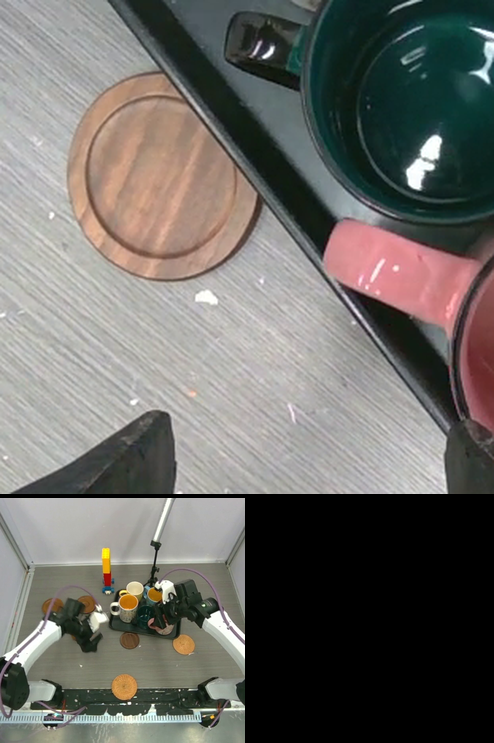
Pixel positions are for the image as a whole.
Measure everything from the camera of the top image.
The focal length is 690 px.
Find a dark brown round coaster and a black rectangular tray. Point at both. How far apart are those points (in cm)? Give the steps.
Dark brown round coaster: pixel (156, 173), depth ≈ 30.3 cm
Black rectangular tray: pixel (188, 7), depth ≈ 29.2 cm
Offset across the image ≈ 7.0 cm
Depth offset = 30.3 - 29.2 = 1.1 cm
Distance = sqrt(offset across the image^2 + depth offset^2) = sqrt(7.0^2 + 1.1^2) = 7.1 cm
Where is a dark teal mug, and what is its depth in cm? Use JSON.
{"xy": [453, 78], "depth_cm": 27.5}
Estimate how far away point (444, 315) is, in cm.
19.1
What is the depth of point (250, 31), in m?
0.224
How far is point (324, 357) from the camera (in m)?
0.312
